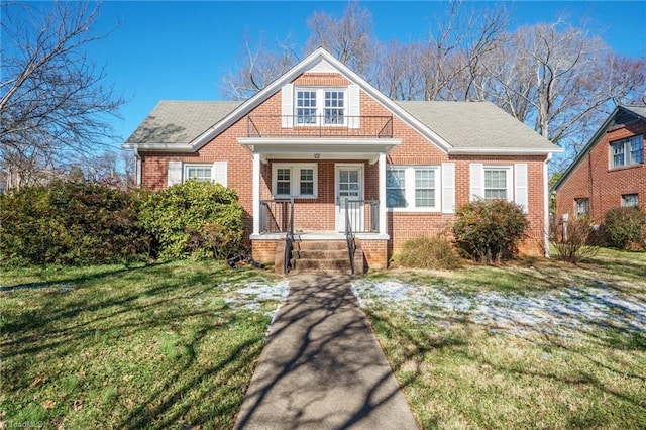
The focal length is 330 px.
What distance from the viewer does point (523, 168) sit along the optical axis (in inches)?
444

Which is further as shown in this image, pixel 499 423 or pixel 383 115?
pixel 383 115

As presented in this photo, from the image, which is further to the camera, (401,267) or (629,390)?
(401,267)

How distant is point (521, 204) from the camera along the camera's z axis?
36.6 feet

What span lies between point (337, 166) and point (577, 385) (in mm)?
9085

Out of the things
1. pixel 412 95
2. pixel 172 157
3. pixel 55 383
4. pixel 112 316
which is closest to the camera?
pixel 55 383

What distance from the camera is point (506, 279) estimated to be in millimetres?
7633

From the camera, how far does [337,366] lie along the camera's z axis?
3.37 meters

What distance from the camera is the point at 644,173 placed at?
14.6 meters

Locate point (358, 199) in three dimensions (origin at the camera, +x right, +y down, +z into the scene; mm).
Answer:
(1254, -547, 11375)

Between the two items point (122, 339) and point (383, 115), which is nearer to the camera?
point (122, 339)

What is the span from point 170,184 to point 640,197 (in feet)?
65.4

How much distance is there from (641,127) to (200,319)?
19.8 m

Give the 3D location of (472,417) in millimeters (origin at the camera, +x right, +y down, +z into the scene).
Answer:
(1193, 1611, 2588)

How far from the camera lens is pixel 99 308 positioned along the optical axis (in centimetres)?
490

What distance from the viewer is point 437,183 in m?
11.2

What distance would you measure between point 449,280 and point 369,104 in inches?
260

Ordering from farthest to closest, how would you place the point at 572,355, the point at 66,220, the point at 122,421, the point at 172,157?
the point at 172,157, the point at 66,220, the point at 572,355, the point at 122,421

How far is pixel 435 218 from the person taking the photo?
11.0m

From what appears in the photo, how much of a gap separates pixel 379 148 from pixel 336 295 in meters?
5.02

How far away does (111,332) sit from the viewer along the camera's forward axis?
4.02 m

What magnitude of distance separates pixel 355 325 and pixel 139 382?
2644mm

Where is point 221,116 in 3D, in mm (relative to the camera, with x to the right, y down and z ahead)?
(-4085, -3963, 13094)
